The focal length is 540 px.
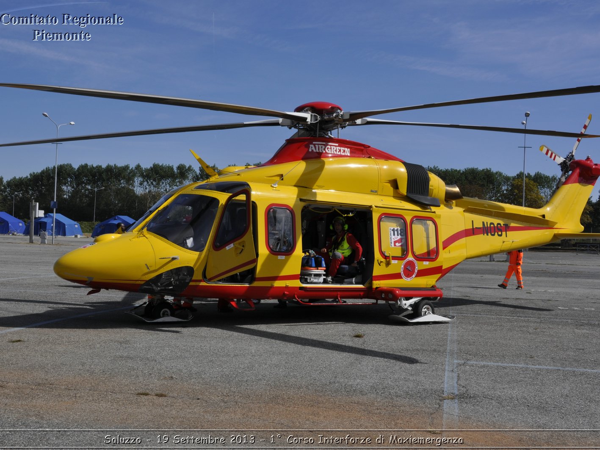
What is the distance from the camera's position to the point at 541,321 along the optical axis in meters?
10.7

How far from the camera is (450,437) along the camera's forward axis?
4258 mm

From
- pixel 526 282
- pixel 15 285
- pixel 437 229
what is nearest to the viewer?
pixel 437 229

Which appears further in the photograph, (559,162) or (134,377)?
(559,162)

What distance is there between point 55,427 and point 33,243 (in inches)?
1609

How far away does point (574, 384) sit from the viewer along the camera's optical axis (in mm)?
6070

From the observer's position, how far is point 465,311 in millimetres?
11842

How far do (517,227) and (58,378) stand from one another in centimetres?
1049

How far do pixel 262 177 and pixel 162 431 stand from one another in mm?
5845

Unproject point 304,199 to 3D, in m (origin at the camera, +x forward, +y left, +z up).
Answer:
(9.47, -0.07, 0.45)

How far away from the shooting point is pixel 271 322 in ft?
31.5

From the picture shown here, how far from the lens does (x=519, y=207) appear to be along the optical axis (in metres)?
12.8

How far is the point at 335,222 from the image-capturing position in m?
10.4

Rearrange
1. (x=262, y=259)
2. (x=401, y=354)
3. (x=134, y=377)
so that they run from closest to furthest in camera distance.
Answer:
(x=134, y=377)
(x=401, y=354)
(x=262, y=259)

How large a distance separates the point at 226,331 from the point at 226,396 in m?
3.42

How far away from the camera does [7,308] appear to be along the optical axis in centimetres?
970

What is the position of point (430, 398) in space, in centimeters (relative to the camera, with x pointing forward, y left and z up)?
(531, -127, -168)

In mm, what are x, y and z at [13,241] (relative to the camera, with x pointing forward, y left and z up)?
(42580, 22849, -1315)

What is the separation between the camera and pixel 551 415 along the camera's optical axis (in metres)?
4.92

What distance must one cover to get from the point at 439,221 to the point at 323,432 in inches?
297

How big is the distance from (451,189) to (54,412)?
9024 mm

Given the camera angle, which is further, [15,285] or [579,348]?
[15,285]

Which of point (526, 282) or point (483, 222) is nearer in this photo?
point (483, 222)
